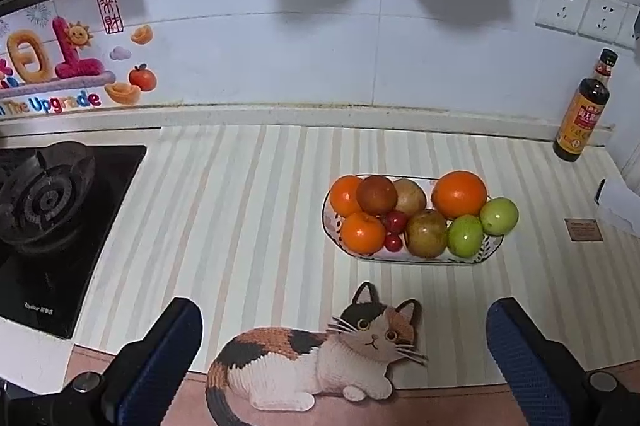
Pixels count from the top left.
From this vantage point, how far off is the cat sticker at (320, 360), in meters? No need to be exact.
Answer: ~0.45m
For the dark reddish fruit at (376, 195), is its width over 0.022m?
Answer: Yep
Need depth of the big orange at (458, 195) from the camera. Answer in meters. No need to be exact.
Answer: ~0.53m
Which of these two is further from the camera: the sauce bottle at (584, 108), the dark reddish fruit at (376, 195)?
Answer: The sauce bottle
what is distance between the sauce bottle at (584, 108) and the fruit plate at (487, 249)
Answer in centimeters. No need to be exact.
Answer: ~34cm
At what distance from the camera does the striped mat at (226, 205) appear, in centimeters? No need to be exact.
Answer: ~60cm
